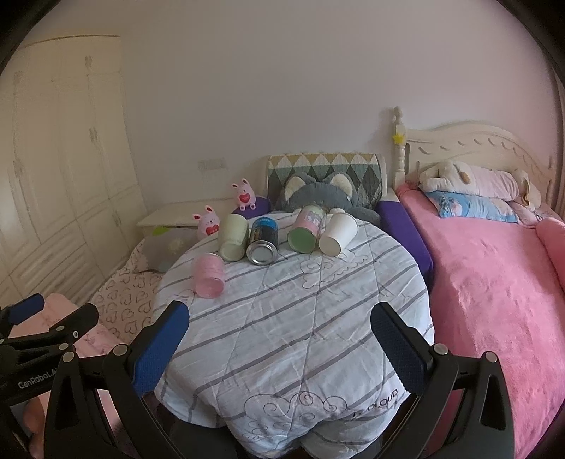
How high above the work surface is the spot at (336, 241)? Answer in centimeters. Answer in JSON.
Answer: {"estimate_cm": 3.8}
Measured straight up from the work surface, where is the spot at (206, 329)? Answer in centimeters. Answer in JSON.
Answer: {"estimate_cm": 0.0}
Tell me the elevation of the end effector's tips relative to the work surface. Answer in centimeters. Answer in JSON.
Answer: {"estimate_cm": 18.0}
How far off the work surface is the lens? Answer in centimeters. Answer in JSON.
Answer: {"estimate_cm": 27.8}
